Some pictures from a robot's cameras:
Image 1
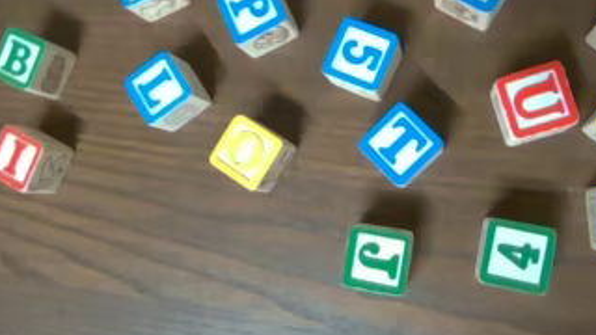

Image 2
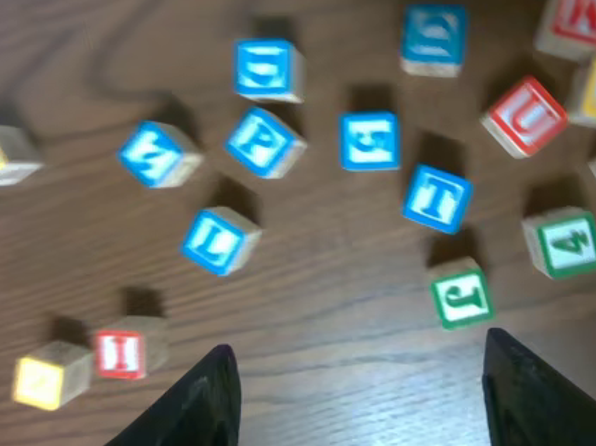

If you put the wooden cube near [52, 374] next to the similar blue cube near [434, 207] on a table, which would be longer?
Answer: the wooden cube
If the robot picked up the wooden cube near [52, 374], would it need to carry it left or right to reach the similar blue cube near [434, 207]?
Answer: right
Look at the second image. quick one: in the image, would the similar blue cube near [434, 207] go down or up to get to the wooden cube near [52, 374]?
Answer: down
